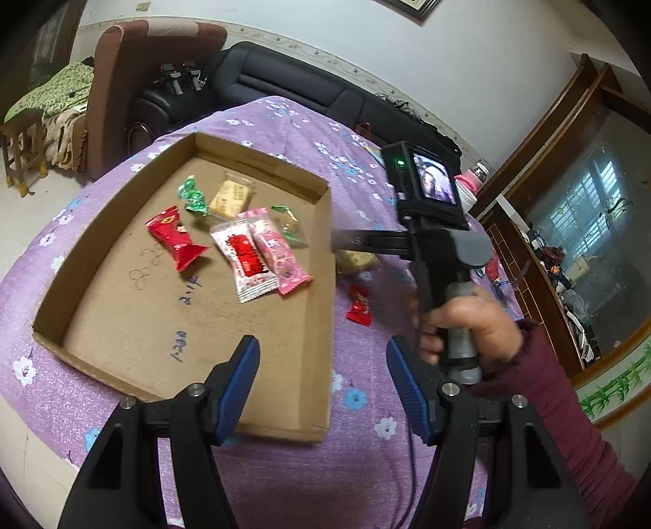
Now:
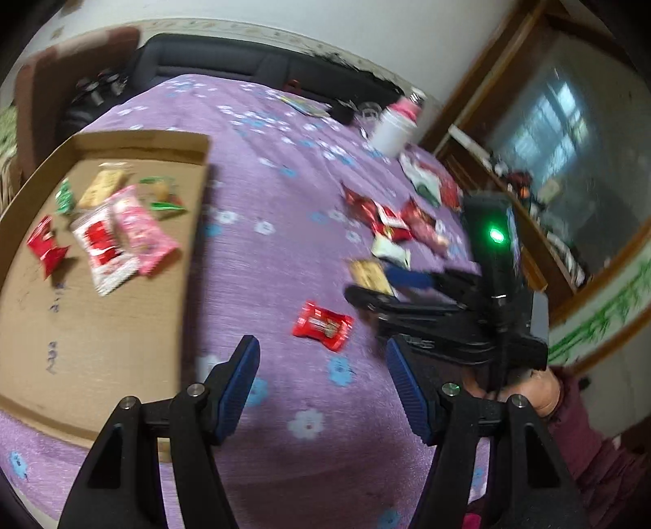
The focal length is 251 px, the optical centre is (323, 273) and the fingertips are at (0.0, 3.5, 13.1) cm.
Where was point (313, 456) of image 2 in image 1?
[386, 452]
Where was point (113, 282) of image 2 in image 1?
[253, 293]
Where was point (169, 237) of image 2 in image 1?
[302, 267]
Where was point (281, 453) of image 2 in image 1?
[368, 447]
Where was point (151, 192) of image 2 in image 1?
[279, 219]
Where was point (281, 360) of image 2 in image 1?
[375, 380]
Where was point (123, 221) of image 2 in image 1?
[266, 242]
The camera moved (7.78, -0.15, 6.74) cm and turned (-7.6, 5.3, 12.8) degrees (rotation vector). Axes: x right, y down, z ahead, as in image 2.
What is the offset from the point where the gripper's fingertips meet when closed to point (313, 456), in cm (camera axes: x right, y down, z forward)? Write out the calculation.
Same point in image 1: (386, 452)
Lens distortion: too large to triangulate
Depth by eye: about 13.5 cm
Right of the camera: about -0.7 cm
Down from the camera: about 12.3 cm
From the fingertips = (right, down, depth) - fingertips = (-0.7, 12.3, 13.5) - (0.0, 3.5, 13.1) = (-0.7, 8.8, 0.4) cm
Between the fingers? no
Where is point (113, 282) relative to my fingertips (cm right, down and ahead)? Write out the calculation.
Same point in image 1: (253, 293)
Lens distortion: too large to triangulate
Depth by eye: about 13.5 cm
Right of the camera: about -15.4 cm
Down from the camera: about 0.6 cm
From the fingertips = (right, down, depth) - fingertips = (-15.4, 0.6, 13.5) - (0.0, 3.5, 13.1) = (-15.4, -2.9, 0.4) cm
Between the fingers? no
